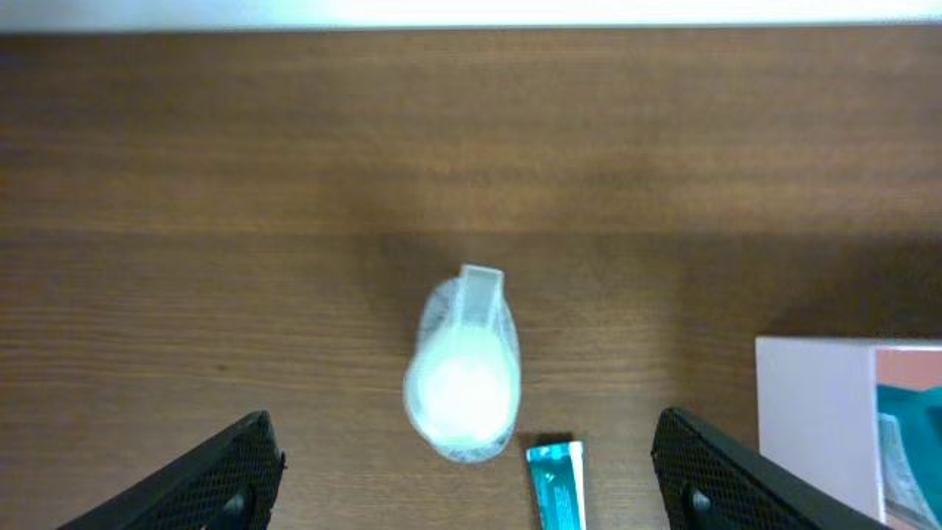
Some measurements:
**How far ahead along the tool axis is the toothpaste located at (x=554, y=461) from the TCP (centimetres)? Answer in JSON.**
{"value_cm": 14.2}

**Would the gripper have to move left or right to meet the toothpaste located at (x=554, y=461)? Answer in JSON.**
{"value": "right"}

